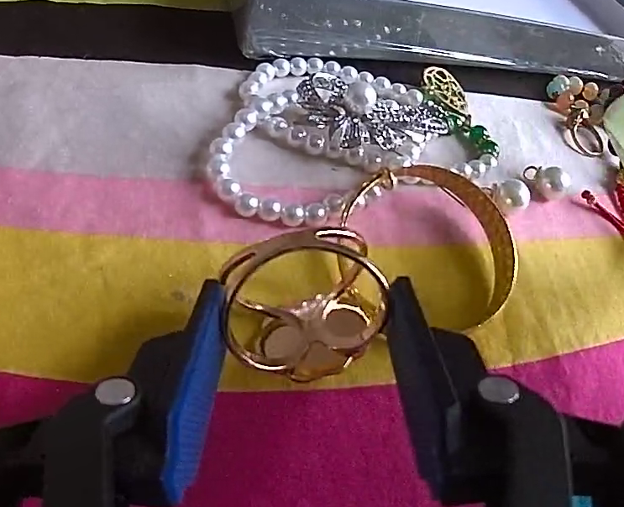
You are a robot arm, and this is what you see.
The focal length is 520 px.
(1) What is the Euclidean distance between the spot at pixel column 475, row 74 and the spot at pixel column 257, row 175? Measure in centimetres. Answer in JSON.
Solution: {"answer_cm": 13.2}
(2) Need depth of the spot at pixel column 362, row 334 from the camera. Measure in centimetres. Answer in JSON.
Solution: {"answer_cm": 13.8}
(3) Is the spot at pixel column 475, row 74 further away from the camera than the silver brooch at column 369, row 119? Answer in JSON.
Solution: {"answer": true}
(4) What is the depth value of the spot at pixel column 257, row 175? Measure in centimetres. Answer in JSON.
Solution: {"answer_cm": 17.1}
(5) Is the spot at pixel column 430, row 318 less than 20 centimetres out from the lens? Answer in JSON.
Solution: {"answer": true}
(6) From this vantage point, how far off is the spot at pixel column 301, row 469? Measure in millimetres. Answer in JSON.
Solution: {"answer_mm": 123}
